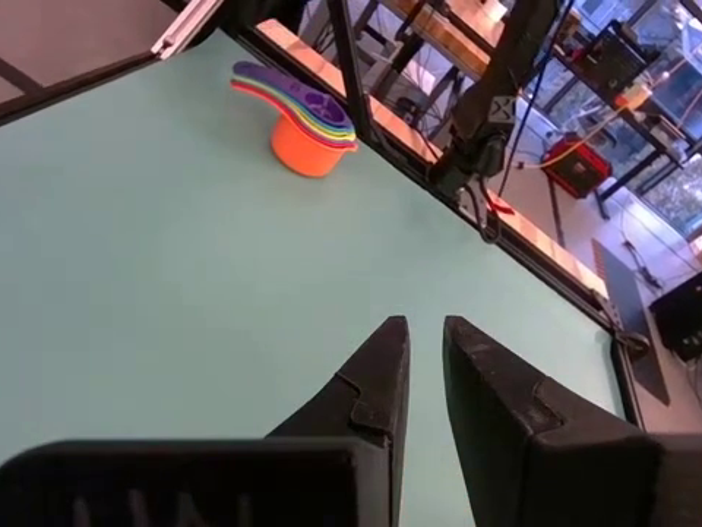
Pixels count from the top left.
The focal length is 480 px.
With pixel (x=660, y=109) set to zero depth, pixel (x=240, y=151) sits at -324.8 cm.
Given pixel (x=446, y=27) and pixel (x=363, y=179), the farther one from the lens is pixel (x=446, y=27).
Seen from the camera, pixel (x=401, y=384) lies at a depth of 7.5 cm.
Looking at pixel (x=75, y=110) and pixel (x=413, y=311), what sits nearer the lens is pixel (x=75, y=110).
